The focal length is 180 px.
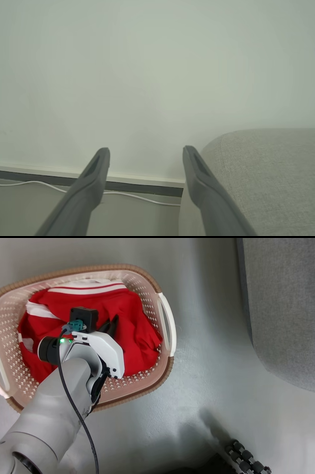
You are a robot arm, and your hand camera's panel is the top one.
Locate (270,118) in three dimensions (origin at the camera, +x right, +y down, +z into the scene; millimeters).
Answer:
(263, 1, 447)

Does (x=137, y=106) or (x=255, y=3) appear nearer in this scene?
(x=255, y=3)

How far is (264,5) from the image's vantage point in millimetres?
346

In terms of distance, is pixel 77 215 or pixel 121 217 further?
pixel 121 217

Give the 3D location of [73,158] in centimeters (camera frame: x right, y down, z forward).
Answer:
(-27.2, 13.0, 55.5)

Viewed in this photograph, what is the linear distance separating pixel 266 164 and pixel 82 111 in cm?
42.0

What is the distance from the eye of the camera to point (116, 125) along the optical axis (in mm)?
485

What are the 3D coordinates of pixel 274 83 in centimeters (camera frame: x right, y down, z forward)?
(24.5, -7.4, 40.8)

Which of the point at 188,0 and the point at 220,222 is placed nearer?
the point at 220,222

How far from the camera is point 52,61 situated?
41.3cm

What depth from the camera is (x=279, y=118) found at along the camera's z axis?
0.445 metres

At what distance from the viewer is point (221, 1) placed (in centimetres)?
34.7

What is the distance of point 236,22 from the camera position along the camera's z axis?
1.185 feet

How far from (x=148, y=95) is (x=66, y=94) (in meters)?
0.210

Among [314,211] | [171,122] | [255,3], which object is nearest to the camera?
[314,211]

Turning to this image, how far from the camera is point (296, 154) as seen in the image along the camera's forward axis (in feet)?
0.741

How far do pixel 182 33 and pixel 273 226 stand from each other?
0.344 metres

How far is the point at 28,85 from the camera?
444 mm

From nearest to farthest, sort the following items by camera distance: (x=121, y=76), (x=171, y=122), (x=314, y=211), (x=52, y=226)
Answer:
(x=52, y=226) → (x=314, y=211) → (x=121, y=76) → (x=171, y=122)

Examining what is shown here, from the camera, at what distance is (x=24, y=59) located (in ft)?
1.359

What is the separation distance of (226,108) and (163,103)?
0.485 ft

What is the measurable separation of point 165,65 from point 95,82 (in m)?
0.167

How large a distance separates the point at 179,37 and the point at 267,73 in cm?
19.7
